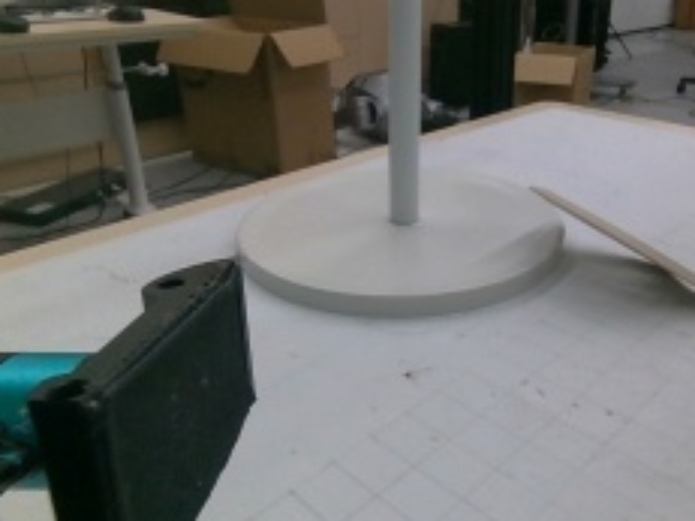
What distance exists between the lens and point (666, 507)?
21.5 cm

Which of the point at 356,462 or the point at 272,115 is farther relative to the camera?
the point at 272,115

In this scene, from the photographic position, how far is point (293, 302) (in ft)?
1.188

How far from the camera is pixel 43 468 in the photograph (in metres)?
0.072

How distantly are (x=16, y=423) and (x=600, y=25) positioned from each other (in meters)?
4.063

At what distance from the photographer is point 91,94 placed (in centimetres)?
195.8

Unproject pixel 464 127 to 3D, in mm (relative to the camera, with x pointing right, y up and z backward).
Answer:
(125, 139, -677)

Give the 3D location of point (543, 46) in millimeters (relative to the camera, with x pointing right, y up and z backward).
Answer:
(887, 969, -2859)

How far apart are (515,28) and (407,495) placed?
1437 millimetres

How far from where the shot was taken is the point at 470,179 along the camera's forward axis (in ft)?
1.625

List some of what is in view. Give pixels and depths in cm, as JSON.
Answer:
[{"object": "spatula", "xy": [663, 260], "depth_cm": 35.3}]

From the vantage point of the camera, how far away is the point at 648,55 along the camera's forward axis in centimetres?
458.9

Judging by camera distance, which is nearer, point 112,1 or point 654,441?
point 654,441

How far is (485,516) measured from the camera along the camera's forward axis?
220 mm

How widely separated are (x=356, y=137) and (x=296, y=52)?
0.553 metres

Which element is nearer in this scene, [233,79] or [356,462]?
[356,462]

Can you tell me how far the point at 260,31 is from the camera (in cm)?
236.4

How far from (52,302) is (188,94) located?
90.10 inches
